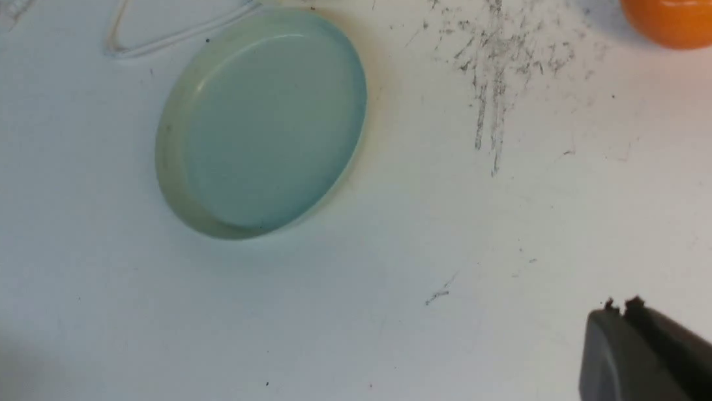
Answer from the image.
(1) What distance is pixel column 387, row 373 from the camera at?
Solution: 369 millimeters.
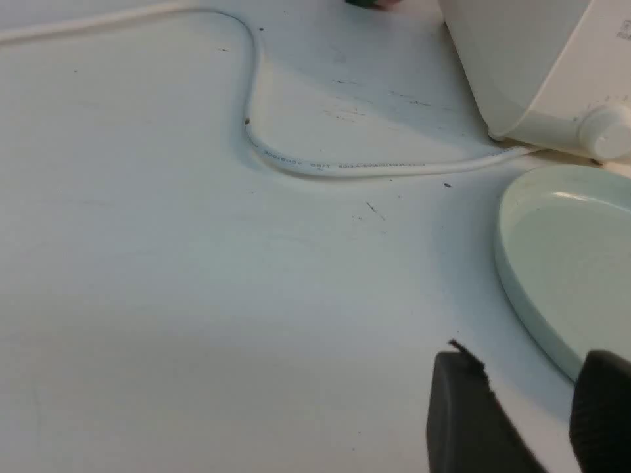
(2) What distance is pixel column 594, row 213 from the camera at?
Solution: 370 millimeters.
